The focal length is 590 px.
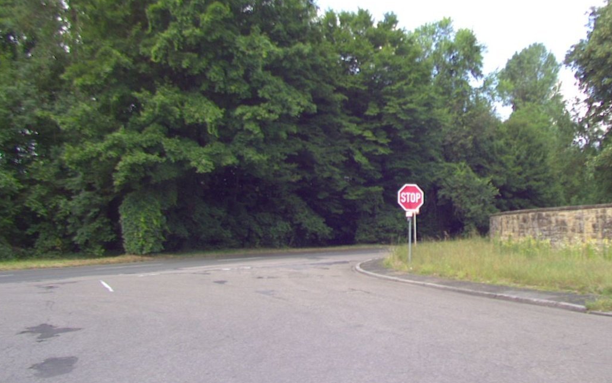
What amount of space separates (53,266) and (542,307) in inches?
856

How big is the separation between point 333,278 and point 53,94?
942 inches

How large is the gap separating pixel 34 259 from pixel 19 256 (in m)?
0.75

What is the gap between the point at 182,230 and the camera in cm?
3242

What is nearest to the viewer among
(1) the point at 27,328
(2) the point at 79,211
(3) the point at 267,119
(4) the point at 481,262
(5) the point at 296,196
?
(1) the point at 27,328

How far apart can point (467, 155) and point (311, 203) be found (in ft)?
73.3

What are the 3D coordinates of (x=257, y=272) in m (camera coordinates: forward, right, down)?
(21.23, -1.66, 2.82)

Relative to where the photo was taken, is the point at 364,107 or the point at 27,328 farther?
the point at 364,107

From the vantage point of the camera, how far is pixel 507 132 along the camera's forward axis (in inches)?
2853

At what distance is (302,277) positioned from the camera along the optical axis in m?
19.4

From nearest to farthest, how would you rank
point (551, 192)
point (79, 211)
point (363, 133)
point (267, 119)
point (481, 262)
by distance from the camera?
point (481, 262) < point (267, 119) < point (79, 211) < point (363, 133) < point (551, 192)

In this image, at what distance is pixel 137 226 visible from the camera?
29.3 metres

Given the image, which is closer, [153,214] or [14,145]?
[153,214]

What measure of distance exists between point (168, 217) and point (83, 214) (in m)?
4.30

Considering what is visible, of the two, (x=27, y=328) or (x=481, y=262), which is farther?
(x=481, y=262)

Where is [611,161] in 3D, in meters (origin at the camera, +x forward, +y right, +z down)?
(34.50, 18.69, -1.85)

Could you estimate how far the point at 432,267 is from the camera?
1795 cm

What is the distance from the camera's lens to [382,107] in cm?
4247

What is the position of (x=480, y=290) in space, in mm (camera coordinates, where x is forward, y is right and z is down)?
(13593, 4152, 2288)

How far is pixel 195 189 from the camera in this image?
3366 centimetres

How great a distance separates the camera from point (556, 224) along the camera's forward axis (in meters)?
23.8

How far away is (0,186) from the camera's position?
2980cm

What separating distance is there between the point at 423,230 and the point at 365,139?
1826cm
